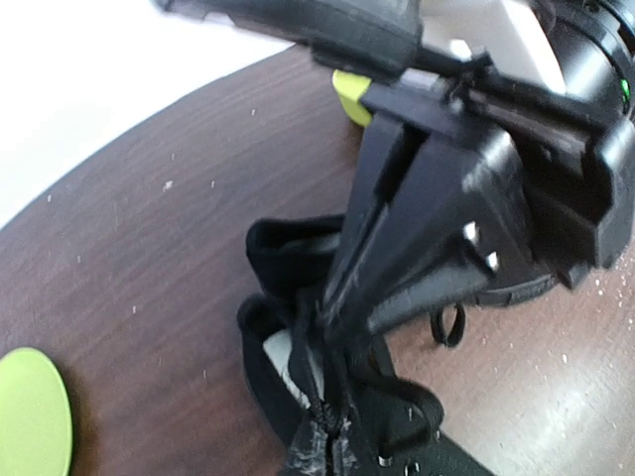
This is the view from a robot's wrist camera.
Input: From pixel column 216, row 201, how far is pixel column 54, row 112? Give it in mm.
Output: 313
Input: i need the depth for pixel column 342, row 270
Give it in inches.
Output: 4.3
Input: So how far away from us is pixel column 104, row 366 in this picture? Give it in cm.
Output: 22.4
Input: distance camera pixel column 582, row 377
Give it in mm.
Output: 186
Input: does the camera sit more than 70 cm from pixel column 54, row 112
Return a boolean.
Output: false
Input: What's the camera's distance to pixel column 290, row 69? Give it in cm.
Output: 44.0
